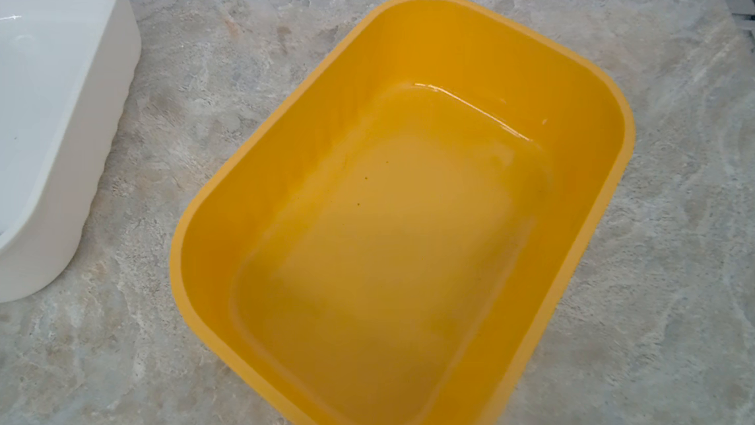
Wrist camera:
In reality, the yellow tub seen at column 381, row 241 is 164 mm wide.
